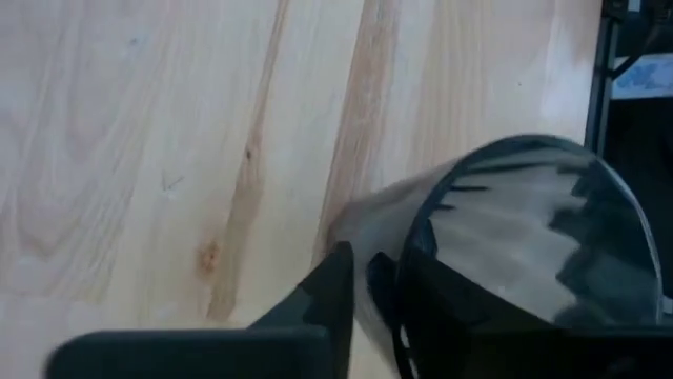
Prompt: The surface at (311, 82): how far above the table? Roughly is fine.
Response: about 0 cm

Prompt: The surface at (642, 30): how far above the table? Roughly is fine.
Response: about 2 cm

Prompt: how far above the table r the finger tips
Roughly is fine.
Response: about 8 cm

